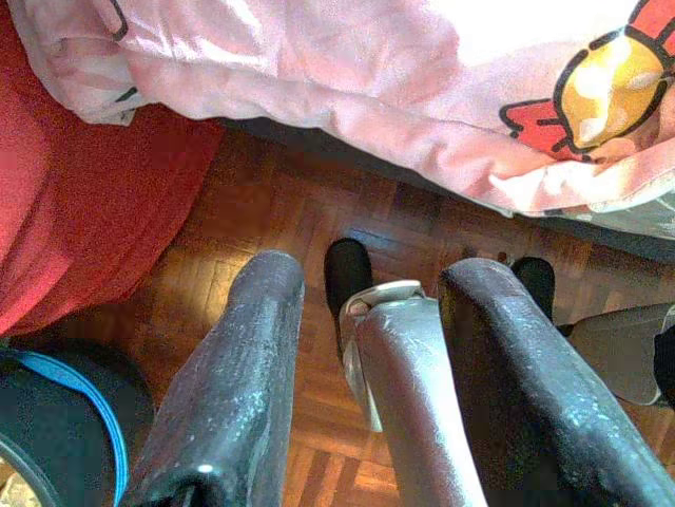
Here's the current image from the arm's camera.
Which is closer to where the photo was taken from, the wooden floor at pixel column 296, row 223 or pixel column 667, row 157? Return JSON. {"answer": "pixel column 667, row 157"}
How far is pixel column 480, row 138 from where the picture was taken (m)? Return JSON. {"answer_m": 0.242}
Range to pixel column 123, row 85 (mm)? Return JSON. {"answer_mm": 293}
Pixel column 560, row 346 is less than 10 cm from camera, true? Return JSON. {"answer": true}
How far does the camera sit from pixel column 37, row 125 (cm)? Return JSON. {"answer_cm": 31.5}
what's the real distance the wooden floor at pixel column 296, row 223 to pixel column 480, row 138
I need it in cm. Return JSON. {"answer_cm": 44.5}
